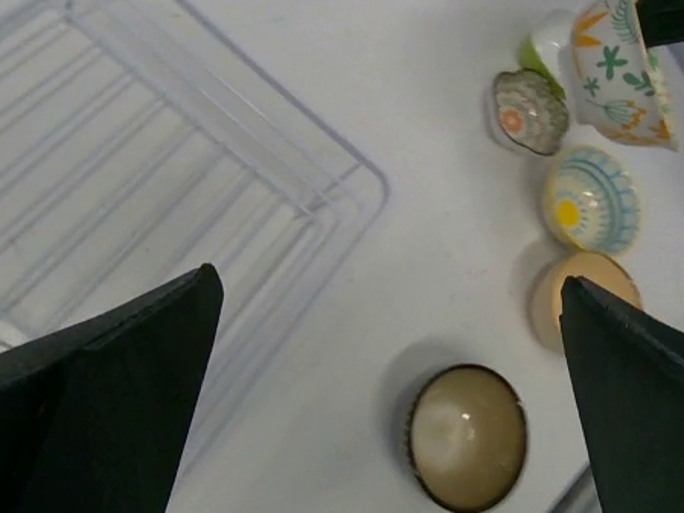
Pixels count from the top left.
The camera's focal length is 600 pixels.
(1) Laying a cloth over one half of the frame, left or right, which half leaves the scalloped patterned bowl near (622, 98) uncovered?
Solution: left
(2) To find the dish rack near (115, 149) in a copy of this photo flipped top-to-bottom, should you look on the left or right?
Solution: left
